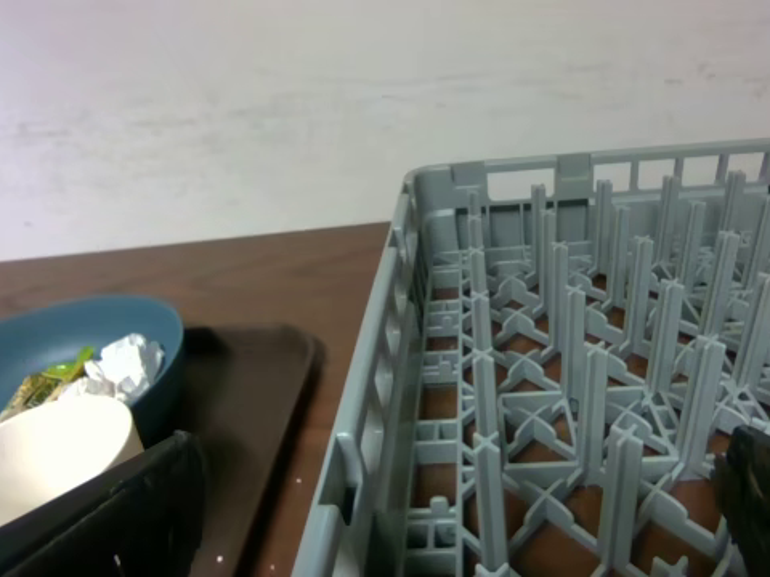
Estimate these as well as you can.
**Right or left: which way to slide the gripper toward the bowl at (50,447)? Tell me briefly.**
Left, that's it.

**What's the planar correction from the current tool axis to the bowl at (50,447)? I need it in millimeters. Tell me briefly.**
Shift 186 mm to the left and 95 mm down.

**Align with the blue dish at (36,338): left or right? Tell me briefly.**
I'd say left.

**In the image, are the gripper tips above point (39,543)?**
Yes.

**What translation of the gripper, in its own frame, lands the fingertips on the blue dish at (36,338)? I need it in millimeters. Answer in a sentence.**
Move the gripper 319 mm to the left, 128 mm down and 265 mm forward.

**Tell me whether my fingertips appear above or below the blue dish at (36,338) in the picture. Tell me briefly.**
The fingertips appear below the blue dish at (36,338) in the picture.

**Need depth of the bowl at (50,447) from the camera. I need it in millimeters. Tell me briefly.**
Somewhere near 237 mm.

